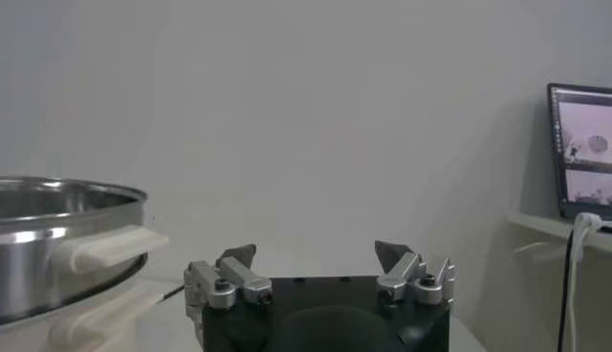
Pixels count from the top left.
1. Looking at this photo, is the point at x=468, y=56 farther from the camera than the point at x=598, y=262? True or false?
True
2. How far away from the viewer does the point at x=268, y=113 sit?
606 millimetres
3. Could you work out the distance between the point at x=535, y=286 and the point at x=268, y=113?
607 millimetres
